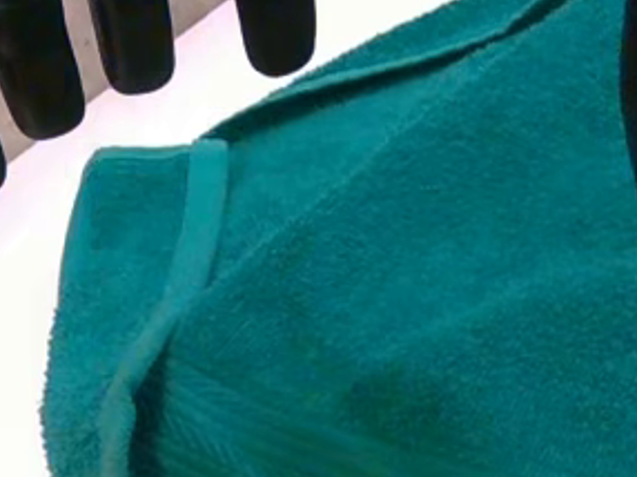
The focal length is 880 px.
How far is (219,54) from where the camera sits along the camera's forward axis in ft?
2.04

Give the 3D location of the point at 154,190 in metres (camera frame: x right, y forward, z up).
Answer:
(-0.072, 0.386, 0.021)

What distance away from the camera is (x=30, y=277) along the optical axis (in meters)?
0.45

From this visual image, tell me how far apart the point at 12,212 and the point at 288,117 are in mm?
251

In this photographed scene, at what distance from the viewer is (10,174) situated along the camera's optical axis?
654 millimetres

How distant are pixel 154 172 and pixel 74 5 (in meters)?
0.35

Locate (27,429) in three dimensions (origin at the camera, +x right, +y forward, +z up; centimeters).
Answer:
(-11.1, 32.3, -7.2)

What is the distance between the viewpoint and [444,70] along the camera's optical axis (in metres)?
0.37

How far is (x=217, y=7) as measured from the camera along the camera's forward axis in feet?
2.46

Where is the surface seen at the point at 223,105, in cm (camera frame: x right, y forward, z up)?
(-5.6, 52.0, 7.7)

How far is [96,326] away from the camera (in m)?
0.32

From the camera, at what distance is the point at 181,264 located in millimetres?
336

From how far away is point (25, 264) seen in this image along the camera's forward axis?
47.4cm

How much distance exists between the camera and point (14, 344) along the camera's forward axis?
391mm
